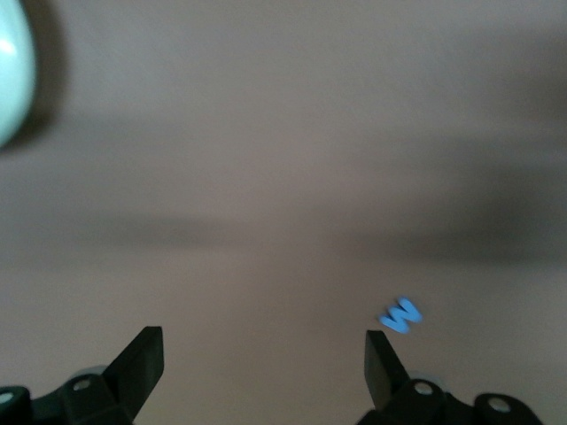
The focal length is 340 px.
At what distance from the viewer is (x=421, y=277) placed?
1.201 feet

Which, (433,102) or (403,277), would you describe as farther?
(403,277)

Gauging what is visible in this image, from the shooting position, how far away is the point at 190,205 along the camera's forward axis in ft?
1.106

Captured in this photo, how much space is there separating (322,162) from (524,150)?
19.2 cm

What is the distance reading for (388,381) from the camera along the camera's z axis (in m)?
0.116

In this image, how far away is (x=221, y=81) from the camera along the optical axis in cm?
30.1

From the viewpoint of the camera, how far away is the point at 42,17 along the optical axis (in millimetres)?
282

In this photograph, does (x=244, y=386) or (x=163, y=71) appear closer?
(x=163, y=71)

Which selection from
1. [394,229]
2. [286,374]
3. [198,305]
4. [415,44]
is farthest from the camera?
[286,374]

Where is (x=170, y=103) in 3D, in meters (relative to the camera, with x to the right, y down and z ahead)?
(-0.104, -0.101, 0.306)

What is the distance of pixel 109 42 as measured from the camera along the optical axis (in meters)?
0.289

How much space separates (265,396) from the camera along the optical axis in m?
0.416

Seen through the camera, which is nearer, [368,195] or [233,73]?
[233,73]

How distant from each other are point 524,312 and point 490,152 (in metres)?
0.193

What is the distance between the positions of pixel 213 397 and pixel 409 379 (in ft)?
1.211

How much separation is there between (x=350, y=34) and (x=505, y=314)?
1.118 ft

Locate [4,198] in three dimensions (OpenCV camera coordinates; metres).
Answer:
(-0.275, -0.017, 0.333)

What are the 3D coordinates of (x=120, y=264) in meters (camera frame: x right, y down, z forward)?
(-0.174, 0.050, 0.357)

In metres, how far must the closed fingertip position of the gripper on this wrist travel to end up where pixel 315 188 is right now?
0.195

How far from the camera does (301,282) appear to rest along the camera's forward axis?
0.367 meters

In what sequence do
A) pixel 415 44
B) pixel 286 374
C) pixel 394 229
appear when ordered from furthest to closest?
1. pixel 286 374
2. pixel 394 229
3. pixel 415 44

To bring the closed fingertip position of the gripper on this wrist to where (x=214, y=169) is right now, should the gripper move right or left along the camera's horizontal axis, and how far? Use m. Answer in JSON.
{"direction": "left", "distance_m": 0.057}

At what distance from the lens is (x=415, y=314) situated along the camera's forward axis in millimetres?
373

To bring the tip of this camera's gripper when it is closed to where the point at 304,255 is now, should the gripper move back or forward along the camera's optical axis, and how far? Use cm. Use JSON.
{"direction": "forward", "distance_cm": 19.2}

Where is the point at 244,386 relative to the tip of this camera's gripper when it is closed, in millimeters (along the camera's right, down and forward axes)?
(-39, 143, 247)

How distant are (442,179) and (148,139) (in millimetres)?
282

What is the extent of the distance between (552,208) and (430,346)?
196mm
